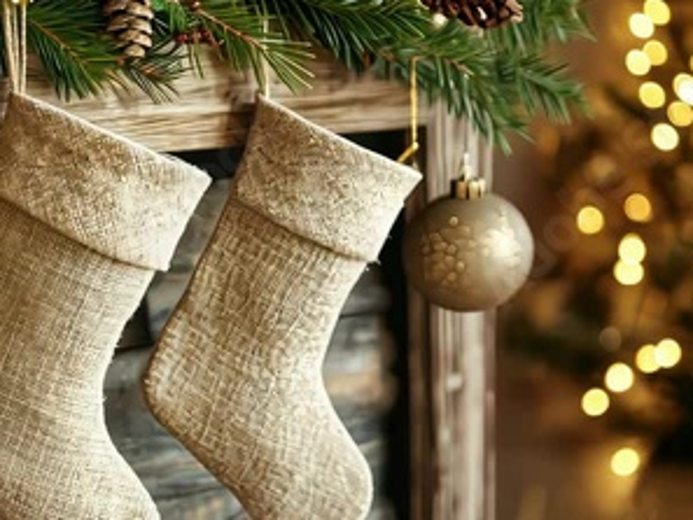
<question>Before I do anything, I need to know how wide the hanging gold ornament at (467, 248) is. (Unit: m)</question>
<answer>0.1 m</answer>
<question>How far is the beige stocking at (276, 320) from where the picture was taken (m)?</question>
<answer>1.5 m</answer>
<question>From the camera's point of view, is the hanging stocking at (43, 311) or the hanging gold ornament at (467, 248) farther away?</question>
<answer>The hanging gold ornament</answer>
